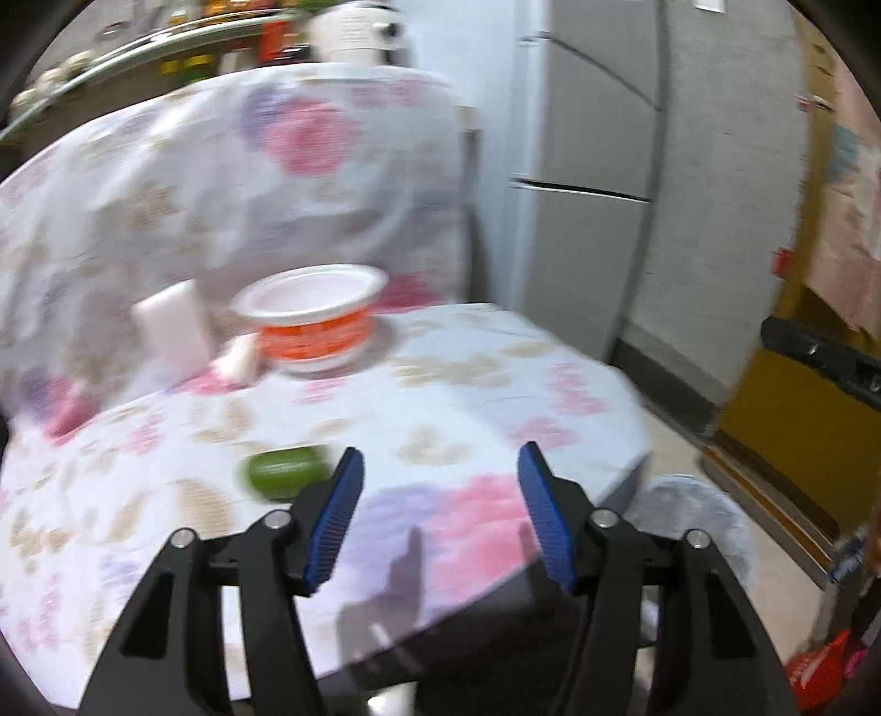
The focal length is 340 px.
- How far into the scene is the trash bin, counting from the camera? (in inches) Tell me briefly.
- 17.2 inches.
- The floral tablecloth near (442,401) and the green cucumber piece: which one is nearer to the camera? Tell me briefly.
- The green cucumber piece, it seems.
